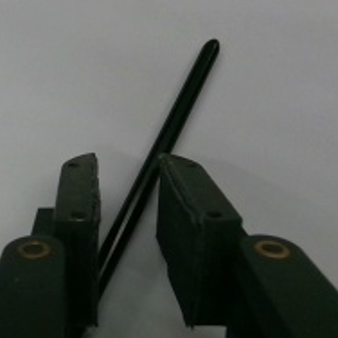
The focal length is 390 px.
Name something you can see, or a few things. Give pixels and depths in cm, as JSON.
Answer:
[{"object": "thin black stick", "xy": [173, 117], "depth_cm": 12.2}]

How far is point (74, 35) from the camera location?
5.10 inches

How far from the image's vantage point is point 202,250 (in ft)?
0.24

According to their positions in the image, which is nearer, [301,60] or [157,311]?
[157,311]

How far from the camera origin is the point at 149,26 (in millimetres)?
135

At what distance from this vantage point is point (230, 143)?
0.12m

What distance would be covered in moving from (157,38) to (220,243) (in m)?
0.08

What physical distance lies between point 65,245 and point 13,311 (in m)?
0.02

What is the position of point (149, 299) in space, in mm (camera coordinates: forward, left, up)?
(103, 5, -34)

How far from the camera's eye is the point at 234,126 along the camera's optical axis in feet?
0.41

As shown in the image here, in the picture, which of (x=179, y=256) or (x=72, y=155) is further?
(x=72, y=155)

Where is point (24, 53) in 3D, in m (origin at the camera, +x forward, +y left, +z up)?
(0.124, 0.048, 0.039)

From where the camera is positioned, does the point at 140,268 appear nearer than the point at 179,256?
No

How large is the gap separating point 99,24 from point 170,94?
36 millimetres

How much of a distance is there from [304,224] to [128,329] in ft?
0.19

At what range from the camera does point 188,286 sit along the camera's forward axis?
3.10 inches

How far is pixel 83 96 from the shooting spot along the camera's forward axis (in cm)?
12.2

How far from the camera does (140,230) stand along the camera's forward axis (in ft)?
0.36
